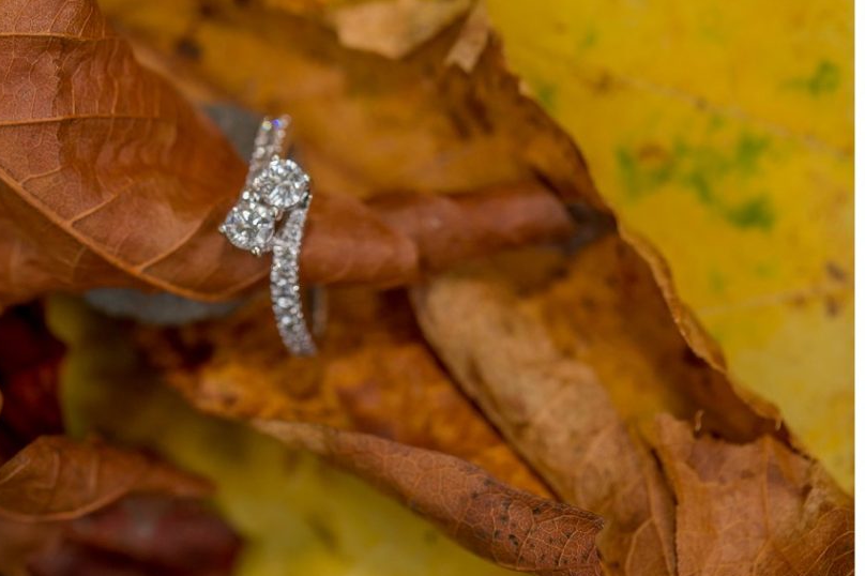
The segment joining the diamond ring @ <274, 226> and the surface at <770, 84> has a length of 45mm.
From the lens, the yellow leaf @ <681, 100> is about 142mm away.
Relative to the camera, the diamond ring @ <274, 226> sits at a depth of 133mm.
